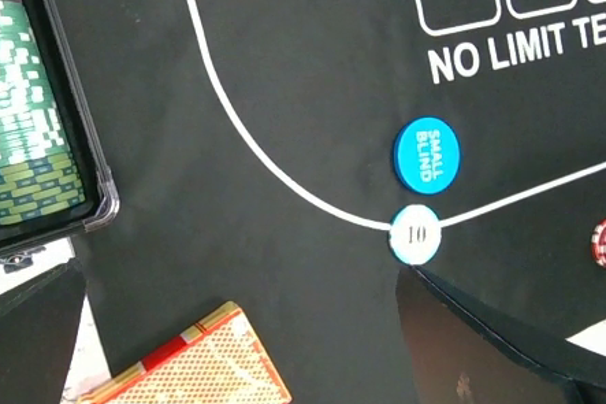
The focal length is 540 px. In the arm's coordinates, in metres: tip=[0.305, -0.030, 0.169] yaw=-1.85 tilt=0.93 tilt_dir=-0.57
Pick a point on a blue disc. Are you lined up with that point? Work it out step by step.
Blue disc: pixel (427, 144)
Where the gripper would land if it went straight down: (147, 245)
Gap right in the picture ≈ 0.181 m
Gap up in the picture ≈ 0.061 m
Picture right, in the arm's axes = (cos(yaw), sin(yaw)) = (cos(-1.85), sin(-1.85)) = (-0.276, -0.961)
Picture up, in the arm's axes = (-sin(yaw), cos(yaw)) = (0.961, -0.276)
Move = gap right × picture right + gap up × picture up = 0.181 × (-0.276, -0.961) + 0.061 × (0.961, -0.276) = (0.009, -0.191) m
New position = tip + move = (0.305, -0.030) + (0.009, -0.191) = (0.314, -0.221) m
Length of the move = √(0.009² + (-0.191)²) = 0.191 m
Lined up (within 0.02 m)? 0.191 ≥ 0.02, so no
